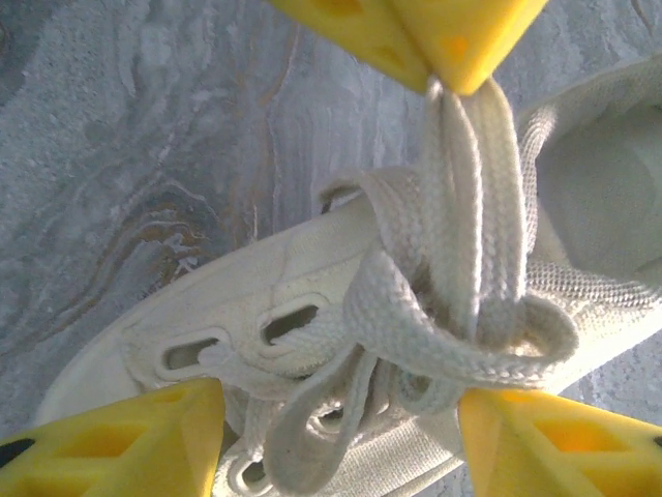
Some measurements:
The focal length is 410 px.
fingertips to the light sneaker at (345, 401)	0.006 metres
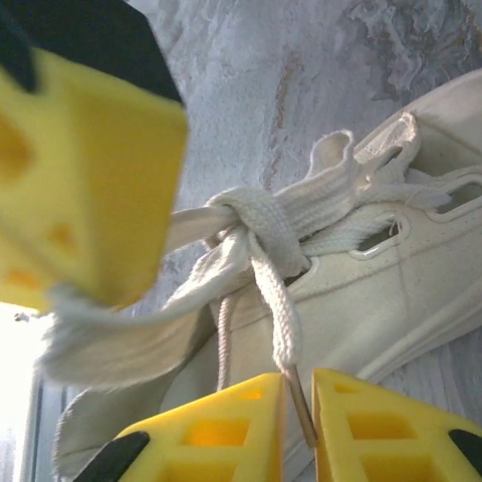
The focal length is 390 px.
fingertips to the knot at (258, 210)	0.052 metres
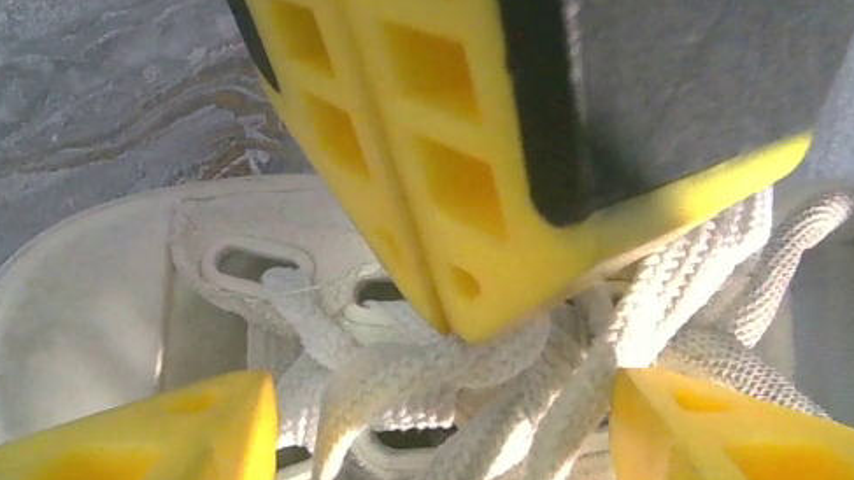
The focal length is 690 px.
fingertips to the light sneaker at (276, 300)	0.046 metres
